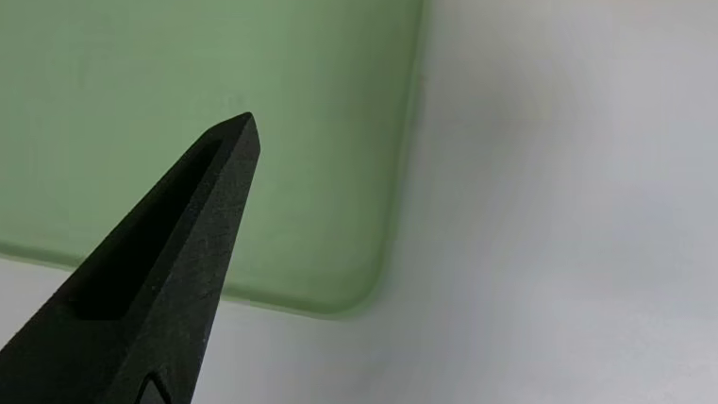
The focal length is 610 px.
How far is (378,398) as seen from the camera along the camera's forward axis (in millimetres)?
336

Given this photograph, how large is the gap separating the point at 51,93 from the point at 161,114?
8.1cm

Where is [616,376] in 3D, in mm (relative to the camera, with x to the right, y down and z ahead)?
(130, 88, 301)

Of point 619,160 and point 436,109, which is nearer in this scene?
point 619,160

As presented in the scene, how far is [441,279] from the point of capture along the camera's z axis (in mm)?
331

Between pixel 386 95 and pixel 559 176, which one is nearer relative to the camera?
pixel 559 176

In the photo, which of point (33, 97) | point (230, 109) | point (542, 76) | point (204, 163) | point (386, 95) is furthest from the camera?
point (33, 97)

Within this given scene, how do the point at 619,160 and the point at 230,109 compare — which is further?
the point at 230,109

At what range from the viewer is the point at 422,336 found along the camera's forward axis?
13.07 inches

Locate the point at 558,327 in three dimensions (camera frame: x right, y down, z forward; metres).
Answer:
(0.103, 0.065, 0.312)

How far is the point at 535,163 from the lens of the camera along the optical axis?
0.321m

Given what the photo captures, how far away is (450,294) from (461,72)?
0.402 feet

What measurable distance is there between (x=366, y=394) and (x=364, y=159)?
5.01 inches

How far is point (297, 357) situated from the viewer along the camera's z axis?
351mm

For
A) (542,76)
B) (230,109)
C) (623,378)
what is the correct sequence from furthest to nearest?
(230,109) > (542,76) > (623,378)

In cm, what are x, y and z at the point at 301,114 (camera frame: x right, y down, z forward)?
(-3.2, -5.1, 36.1)

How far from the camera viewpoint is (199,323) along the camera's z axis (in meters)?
0.095

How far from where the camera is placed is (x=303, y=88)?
0.362 meters

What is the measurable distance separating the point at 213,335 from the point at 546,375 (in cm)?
18.7

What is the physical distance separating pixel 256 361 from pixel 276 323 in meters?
0.024

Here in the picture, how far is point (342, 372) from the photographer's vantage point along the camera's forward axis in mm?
344

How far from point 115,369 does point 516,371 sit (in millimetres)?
277

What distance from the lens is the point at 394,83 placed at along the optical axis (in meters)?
0.346
